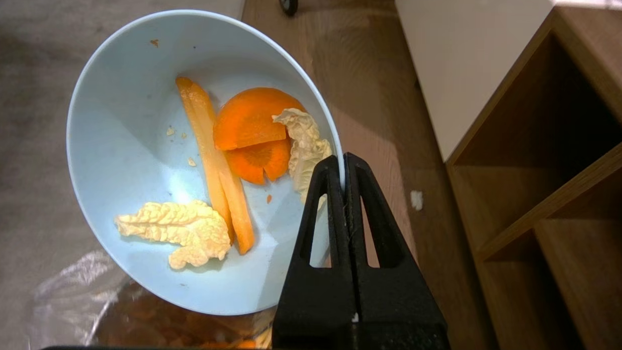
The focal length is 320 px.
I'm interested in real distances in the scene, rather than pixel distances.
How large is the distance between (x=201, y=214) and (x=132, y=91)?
0.282ft

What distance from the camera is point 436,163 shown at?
2.575ft

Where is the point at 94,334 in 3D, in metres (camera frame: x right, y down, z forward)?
(-0.165, 0.122, 0.245)

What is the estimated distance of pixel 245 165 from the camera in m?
0.218

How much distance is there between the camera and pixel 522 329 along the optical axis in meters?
0.433

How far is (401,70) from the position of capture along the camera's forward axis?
39.43 inches

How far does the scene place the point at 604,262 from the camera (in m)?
0.344

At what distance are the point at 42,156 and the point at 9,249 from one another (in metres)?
0.216

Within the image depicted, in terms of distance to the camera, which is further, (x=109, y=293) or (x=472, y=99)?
(x=472, y=99)

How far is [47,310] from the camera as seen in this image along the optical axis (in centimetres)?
24.7

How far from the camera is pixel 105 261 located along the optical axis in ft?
0.887

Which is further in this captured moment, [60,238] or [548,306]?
[60,238]

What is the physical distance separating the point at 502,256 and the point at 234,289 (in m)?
0.439

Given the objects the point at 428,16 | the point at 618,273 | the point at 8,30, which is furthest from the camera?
the point at 8,30

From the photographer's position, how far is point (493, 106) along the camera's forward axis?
1.569ft

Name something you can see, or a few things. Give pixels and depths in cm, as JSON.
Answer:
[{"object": "pale-blue dish", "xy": [138, 147], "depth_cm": 21.2}]

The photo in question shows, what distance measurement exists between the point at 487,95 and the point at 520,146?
0.124 meters

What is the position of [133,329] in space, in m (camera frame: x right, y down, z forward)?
(-0.154, 0.134, 0.278)
